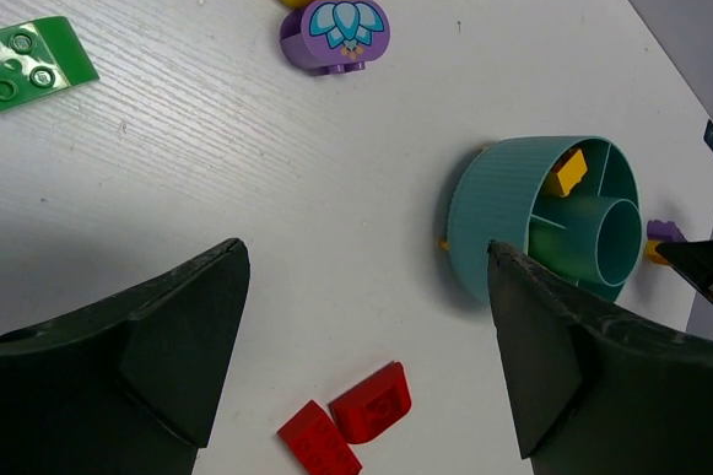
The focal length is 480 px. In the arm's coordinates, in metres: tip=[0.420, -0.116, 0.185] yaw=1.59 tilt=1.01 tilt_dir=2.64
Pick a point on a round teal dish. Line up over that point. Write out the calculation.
Round teal dish: pixel (584, 235)
Going straight down, the gripper lands at: (197, 211)
Gap right in the image ≈ 0.219 m
Gap up in the image ≈ -0.019 m
Image right, in the arm's axes = (cos(yaw), sin(yaw)) = (cos(1.59), sin(1.59)) = (-0.019, 1.000)
Image up, in the arm's axes = (-sin(yaw), cos(yaw)) = (-1.000, -0.019)
Move = gap right × image right + gap up × image up = 0.219 × (-0.019, 1.000) + (-0.019) × (-1.000, -0.019) = (0.015, 0.219) m
New position = tip + move = (0.420, -0.116) + (0.015, 0.219) = (0.435, 0.103) m
Length of the move = √(0.015² + 0.219²) = 0.220 m
Lined up before the move (within 0.02 m)? 0.220 ≥ 0.02, so no
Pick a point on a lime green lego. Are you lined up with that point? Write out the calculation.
Lime green lego: pixel (44, 60)
Going straight down, the gripper lands at: (197, 211)
Gap right in the image ≈ -0.074 m
Gap up in the image ≈ 0.074 m
Image right, in the arm's axes = (cos(yaw), sin(yaw)) = (cos(1.59), sin(1.59)) = (-0.019, 1.000)
Image up, in the arm's axes = (-sin(yaw), cos(yaw)) = (-1.000, -0.019)
Move = gap right × image right + gap up × image up = -0.074 × (-0.019, 1.000) + 0.074 × (-1.000, -0.019) = (-0.073, -0.075) m
New position = tip + move = (0.420, -0.116) + (-0.073, -0.075) = (0.347, -0.191) m
Length of the move = √((-0.073)² + (-0.075)²) = 0.105 m
Lined up (within 0.02 m)? 0.105 ≥ 0.02, so no
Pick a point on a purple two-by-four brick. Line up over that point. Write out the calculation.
Purple two-by-four brick: pixel (334, 36)
Going straight down, the gripper lands at: (197, 211)
Gap right in the image ≈ 0.070 m
Gap up in the image ≈ 0.105 m
Image right, in the arm's axes = (cos(yaw), sin(yaw)) = (cos(1.59), sin(1.59)) = (-0.019, 1.000)
Image up, in the arm's axes = (-sin(yaw), cos(yaw)) = (-1.000, -0.019)
Move = gap right × image right + gap up × image up = 0.070 × (-0.019, 1.000) + 0.105 × (-1.000, -0.019) = (-0.106, 0.068) m
New position = tip + move = (0.420, -0.116) + (-0.106, 0.068) = (0.314, -0.048) m
Length of the move = √((-0.106)² + 0.068²) = 0.126 m
Lined up before the move (within 0.02 m)? 0.126 ≥ 0.02, so no
